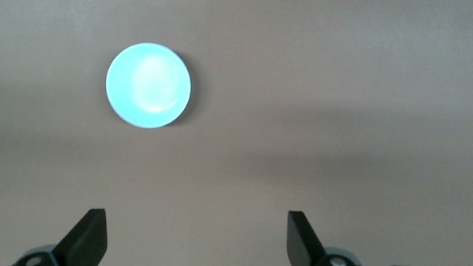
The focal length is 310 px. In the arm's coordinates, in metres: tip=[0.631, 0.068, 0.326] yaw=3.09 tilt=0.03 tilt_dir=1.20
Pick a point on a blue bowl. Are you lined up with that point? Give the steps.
Blue bowl: pixel (148, 84)
Spot straight below the gripper: (213, 113)
Error right in the picture ≈ -0.098 m
Error up in the picture ≈ 0.049 m
Picture right, in the arm's axes = (cos(yaw), sin(yaw)) = (cos(3.09), sin(3.09)) = (-0.999, 0.052)
Picture up, in the arm's axes = (-sin(yaw), cos(yaw)) = (-0.052, -0.999)
Move = error right × picture right + error up × picture up = -0.098 × (-0.999, 0.052) + 0.049 × (-0.052, -0.999) = (0.095, -0.054) m
Target = tip + move = (0.631, 0.068) + (0.095, -0.054) = (0.726, 0.014) m
Length of the move = √(0.095² + (-0.054)²) = 0.109 m
Lined up (within 0.02 m)? 0.109 ≥ 0.02, so no
